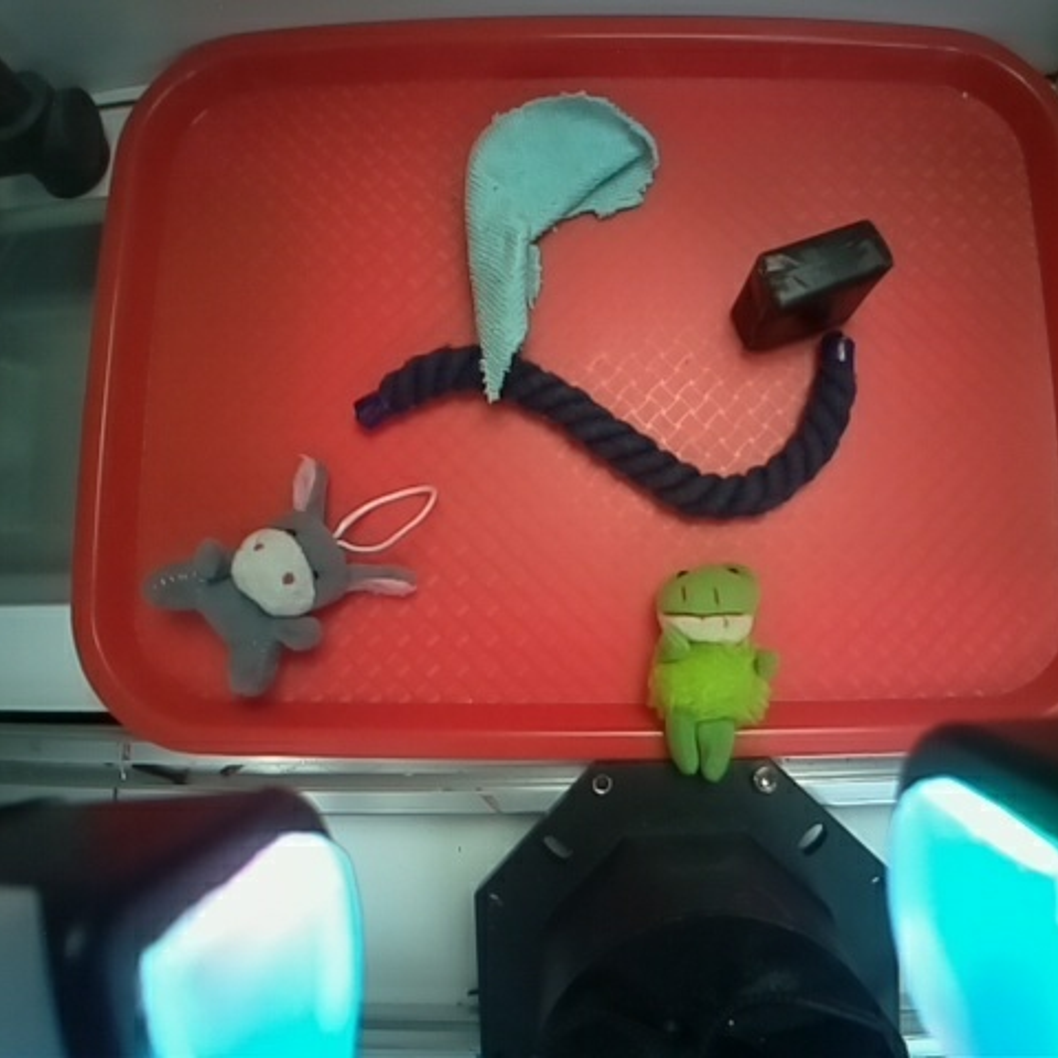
Question: Please estimate how far the gray animal at column 267, row 587 lies from the green-yellow plush frog at column 708, row 660. Use meters.
Answer: 0.154 metres

Question: open gripper how much for the green-yellow plush frog at column 708, row 660, in meters?
Answer: 0.045 metres

Question: What's nearer the camera in this picture, the light blue cloth at column 534, row 208 or the green-yellow plush frog at column 708, row 660?
Answer: the green-yellow plush frog

Question: Find the distance between the black block at column 810, row 283 and the camera. Use meters.
Answer: 0.272 metres

